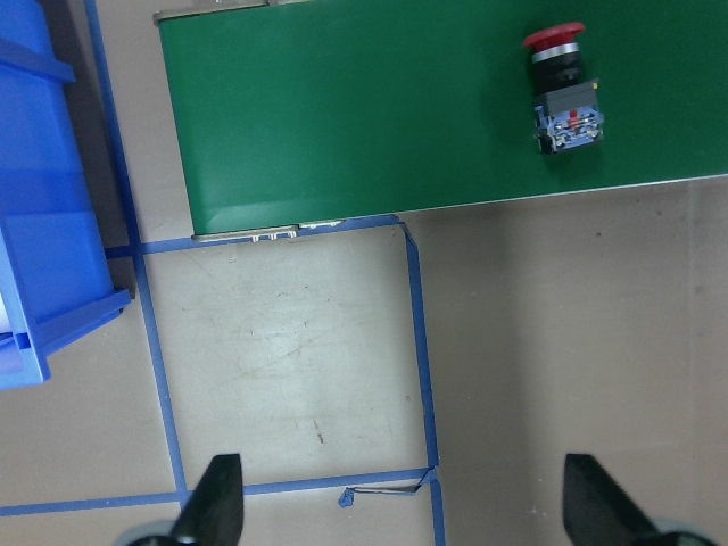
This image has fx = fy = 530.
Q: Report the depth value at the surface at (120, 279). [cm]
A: 46.3 centimetres
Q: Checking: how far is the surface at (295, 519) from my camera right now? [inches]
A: 19.7 inches
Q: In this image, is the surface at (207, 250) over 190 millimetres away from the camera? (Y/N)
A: Y
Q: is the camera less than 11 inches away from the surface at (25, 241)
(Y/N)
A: N
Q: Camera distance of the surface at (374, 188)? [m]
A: 0.374 metres
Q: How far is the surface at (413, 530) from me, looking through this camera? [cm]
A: 50.1 centimetres
